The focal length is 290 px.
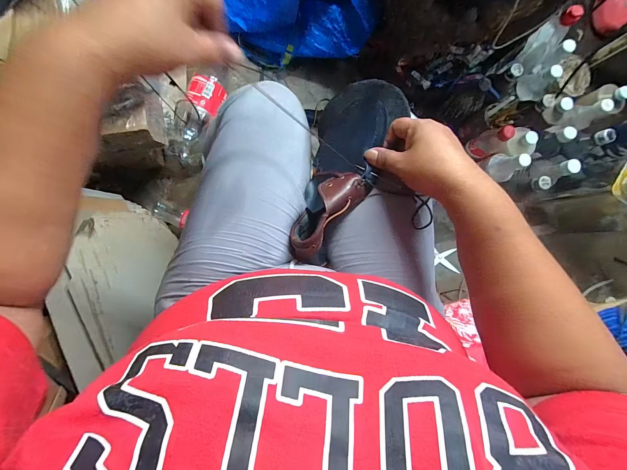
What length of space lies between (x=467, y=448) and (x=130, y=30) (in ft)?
1.01

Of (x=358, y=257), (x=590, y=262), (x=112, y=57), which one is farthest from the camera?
(x=590, y=262)

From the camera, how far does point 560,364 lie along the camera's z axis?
216 mm

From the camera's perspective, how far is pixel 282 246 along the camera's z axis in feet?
1.16

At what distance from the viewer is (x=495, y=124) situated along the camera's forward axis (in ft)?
2.27

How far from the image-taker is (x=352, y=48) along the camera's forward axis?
26.64 inches

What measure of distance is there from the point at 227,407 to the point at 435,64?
2.833 ft

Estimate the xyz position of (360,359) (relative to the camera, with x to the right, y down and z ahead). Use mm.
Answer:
(28, 74, 172)

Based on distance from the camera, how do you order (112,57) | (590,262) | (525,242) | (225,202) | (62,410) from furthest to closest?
1. (590,262)
2. (225,202)
3. (525,242)
4. (112,57)
5. (62,410)

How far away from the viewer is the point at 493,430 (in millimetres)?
142

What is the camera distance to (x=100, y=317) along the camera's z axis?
1.598 feet

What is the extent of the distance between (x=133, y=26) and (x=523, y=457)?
331 millimetres

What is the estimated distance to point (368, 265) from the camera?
34.8 centimetres

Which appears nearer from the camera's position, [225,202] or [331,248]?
[225,202]

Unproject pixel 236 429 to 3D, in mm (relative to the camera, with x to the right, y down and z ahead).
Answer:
(-36, 92, 137)

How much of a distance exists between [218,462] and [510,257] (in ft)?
0.81

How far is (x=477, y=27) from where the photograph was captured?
1.710ft

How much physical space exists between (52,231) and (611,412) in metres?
0.41

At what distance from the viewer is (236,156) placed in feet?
1.07

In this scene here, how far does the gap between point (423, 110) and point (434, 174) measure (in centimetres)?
61.6

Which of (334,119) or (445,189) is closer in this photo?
(445,189)

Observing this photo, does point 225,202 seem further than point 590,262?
No

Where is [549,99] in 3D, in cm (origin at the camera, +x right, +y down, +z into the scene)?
(51.6, -29.7, 63.6)
